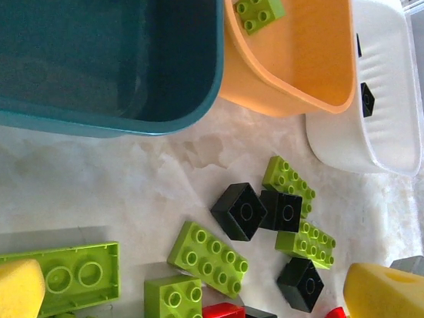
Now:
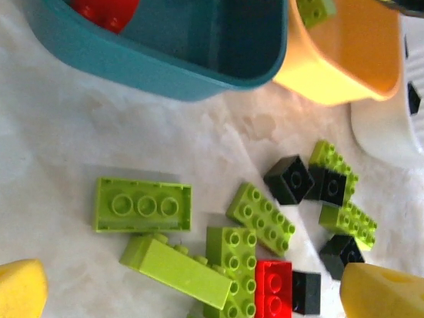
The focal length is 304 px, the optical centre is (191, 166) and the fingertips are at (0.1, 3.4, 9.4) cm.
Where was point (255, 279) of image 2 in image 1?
out of view
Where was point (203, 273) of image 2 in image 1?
out of view
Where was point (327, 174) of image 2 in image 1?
[281, 198]
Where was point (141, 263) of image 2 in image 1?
out of view
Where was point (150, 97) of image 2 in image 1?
[60, 136]
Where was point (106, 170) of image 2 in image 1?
[2, 239]
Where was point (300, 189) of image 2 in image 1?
[251, 221]
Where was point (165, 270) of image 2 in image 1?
out of view
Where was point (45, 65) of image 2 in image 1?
out of view
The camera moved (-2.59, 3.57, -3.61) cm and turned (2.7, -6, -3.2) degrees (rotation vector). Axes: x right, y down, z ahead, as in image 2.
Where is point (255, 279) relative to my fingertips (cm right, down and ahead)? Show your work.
Same point in image 1: out of view, so can't triangulate
Depth ≈ 22.3 cm
Right of the camera = (x - centre x) × depth / focal length = (255 - 191) × 22.3 / 304 = 4.7 cm
Down from the camera = (y - centre y) × depth / focal length = (279 - 166) × 22.3 / 304 = 8.3 cm
From the fingertips = (right, down, depth) - fingertips = (4.7, 8.3, 22.3) - (0.1, 3.4, 9.4) = (4.6, 4.9, 12.9) cm
Would the fingertips close on that exact spot? no
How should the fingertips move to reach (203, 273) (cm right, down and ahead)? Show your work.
Same point in image 1: out of view, so can't triangulate
Depth ≈ 18.3 cm
Right of the camera = (x - centre x) × depth / focal length = (203 - 191) × 18.3 / 304 = 0.7 cm
Down from the camera = (y - centre y) × depth / focal length = (273 - 166) × 18.3 / 304 = 6.4 cm
From the fingertips = (right, down, depth) - fingertips = (0.7, 6.4, 18.3) - (0.1, 3.4, 9.4) = (0.6, 3.0, 8.9) cm
Would the fingertips close on that exact spot? no
